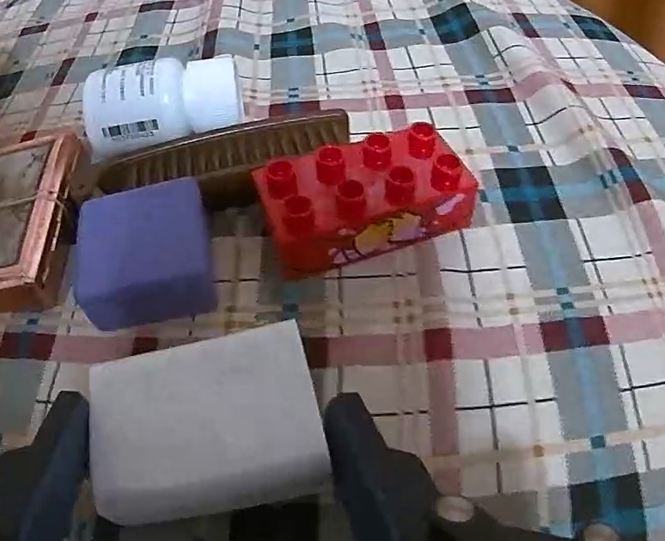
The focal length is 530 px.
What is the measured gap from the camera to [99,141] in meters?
0.170

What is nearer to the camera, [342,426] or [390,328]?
[342,426]

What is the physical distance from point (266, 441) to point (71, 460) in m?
0.040

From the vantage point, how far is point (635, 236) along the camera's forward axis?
153 millimetres

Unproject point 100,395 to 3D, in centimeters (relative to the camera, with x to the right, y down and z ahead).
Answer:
(-5.1, 2.8, 10.8)

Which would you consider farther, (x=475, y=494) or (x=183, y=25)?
(x=183, y=25)

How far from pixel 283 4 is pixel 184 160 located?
140 millimetres

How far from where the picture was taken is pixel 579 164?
0.174m

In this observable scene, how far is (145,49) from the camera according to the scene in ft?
0.792

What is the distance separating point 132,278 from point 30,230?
0.047m

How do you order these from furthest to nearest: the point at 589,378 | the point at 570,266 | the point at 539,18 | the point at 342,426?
the point at 539,18 → the point at 570,266 → the point at 589,378 → the point at 342,426

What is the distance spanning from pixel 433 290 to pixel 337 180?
0.042 metres

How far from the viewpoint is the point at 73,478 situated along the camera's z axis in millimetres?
89

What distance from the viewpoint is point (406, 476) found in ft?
0.291

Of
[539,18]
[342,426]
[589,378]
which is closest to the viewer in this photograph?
[342,426]

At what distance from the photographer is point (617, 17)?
58.7 cm

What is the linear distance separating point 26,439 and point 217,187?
0.319 feet

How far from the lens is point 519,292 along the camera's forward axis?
5.82 inches

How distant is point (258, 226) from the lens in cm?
16.8

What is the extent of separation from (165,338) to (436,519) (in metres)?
0.096

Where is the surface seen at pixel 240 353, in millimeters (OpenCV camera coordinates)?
(-20, 18, 116)

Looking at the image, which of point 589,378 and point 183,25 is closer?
point 589,378

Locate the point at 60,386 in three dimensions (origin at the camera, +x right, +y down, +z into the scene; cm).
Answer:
(-7.6, 3.4, 13.3)
